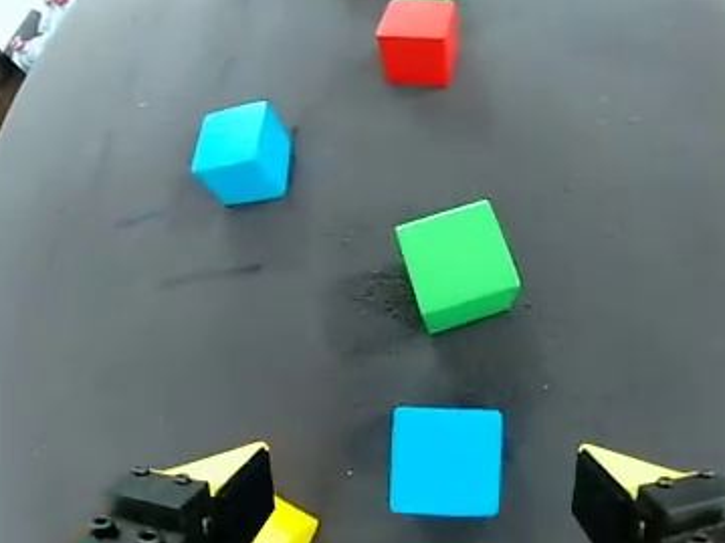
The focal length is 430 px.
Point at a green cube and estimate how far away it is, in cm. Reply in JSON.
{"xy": [457, 257], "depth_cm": 12.6}
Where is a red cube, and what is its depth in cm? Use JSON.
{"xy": [417, 33], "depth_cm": 15.3}
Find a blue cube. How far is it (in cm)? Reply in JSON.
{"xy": [445, 447], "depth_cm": 11.0}
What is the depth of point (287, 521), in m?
0.117
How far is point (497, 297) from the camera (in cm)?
12.8
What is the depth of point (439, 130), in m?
0.172
